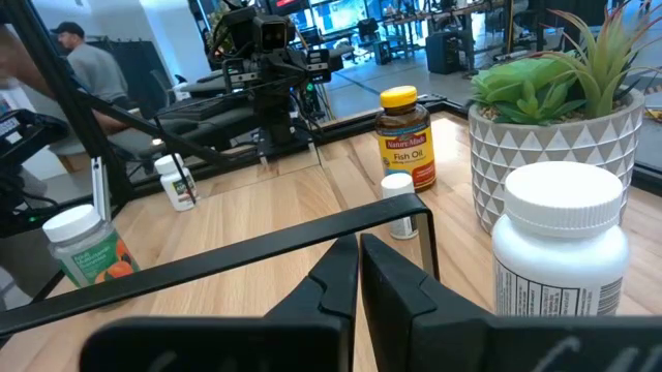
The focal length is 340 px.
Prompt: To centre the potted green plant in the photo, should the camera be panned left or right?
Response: right

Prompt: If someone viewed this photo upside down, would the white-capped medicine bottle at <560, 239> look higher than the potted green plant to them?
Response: yes

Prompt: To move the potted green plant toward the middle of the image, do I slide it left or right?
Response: left

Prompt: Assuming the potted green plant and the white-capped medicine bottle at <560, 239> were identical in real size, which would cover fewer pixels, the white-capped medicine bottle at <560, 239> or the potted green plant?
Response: the potted green plant

